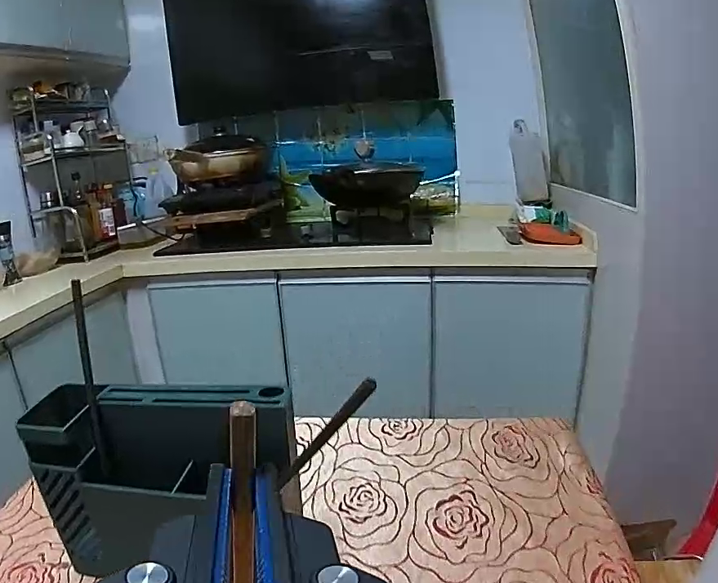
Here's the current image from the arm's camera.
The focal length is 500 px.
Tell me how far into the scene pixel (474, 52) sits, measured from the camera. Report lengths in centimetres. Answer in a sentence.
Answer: Along the camera's viewing axis, pixel (474, 52) is 148.0 cm out.
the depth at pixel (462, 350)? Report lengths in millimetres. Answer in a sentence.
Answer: Pixel (462, 350) is at a depth of 1173 mm.
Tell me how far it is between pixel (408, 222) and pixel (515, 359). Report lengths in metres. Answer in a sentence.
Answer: Going straight from pixel (408, 222) to pixel (515, 359) covers 0.502 m.
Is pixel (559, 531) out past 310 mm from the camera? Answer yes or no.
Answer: yes
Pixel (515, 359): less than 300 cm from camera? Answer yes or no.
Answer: yes
